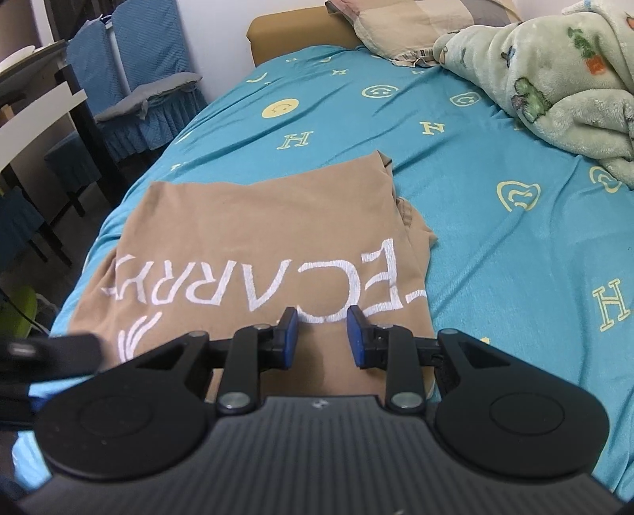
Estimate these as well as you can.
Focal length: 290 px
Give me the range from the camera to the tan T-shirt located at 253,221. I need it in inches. 8.6 in
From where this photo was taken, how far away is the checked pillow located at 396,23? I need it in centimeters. 66.9 cm
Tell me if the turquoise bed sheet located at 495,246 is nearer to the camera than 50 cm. Yes
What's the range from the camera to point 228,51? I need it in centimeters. 103.4 cm
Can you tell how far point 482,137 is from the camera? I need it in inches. 14.8 in
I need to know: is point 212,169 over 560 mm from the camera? No
